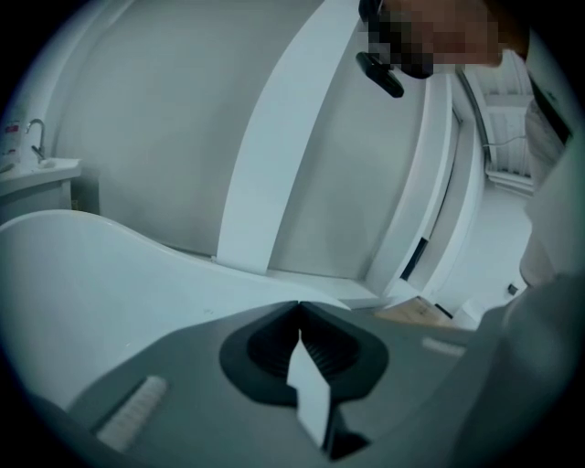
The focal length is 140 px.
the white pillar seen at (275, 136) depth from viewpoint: 0.388 m
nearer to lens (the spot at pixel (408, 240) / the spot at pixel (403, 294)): the spot at pixel (408, 240)
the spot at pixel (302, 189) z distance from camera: 0.652 m
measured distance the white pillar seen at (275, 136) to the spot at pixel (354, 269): 0.963 m
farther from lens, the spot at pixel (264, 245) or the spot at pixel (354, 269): the spot at pixel (354, 269)
